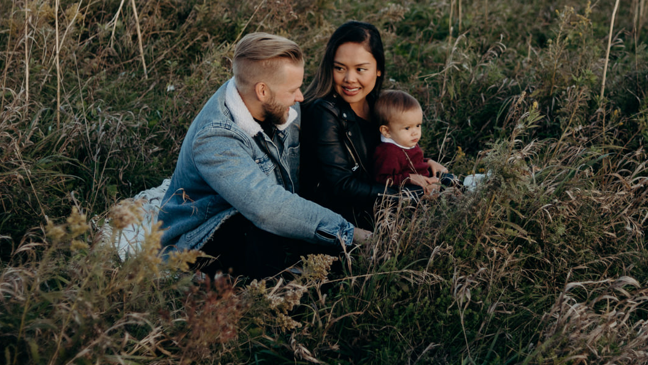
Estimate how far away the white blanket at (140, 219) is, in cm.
306.1
